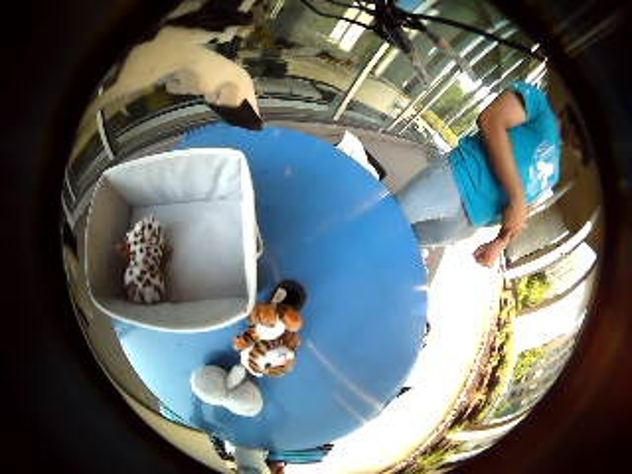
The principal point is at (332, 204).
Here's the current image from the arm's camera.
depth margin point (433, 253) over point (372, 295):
163.6 centimetres.
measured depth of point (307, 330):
27.9 centimetres.
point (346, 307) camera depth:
33.9 centimetres.
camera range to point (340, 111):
151.7 centimetres.
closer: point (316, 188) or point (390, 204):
Point (316, 188).
